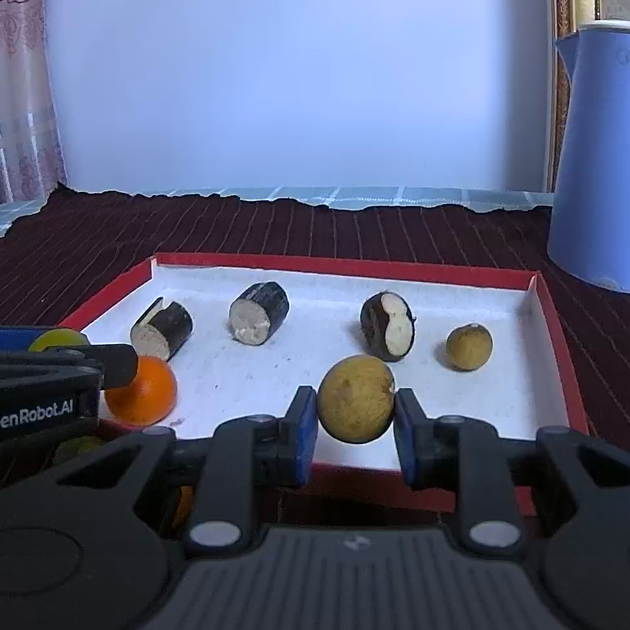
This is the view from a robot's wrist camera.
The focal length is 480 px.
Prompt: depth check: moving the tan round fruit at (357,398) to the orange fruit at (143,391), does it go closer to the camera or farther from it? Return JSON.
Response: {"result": "farther"}

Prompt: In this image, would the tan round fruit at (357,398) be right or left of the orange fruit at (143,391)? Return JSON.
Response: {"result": "right"}

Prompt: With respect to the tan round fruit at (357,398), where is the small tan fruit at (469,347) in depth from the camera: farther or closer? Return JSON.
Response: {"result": "farther"}

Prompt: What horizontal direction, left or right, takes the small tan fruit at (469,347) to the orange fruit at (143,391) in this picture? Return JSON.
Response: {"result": "left"}

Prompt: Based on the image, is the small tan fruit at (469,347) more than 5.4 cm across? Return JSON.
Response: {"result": false}

